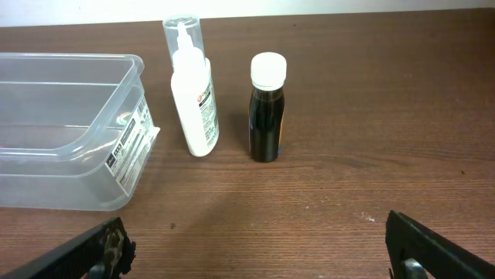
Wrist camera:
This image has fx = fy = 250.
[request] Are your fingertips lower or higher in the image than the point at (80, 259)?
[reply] In the image, the fingertips appear higher than the point at (80, 259).
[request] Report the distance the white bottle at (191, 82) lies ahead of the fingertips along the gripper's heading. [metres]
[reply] 0.147 metres more.
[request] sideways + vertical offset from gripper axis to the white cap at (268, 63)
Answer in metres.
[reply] To center the white cap at (268, 63) on the tool axis, the gripper moves 0.019 metres right and 0.041 metres up.
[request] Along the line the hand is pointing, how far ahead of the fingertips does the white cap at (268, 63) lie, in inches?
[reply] 5.8 inches forward.
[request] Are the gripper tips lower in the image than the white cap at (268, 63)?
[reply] Yes.
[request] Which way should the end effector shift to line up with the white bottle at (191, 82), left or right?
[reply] Left.
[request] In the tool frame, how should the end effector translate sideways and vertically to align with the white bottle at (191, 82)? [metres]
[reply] Move the gripper 0.048 metres left and 0.025 metres up.
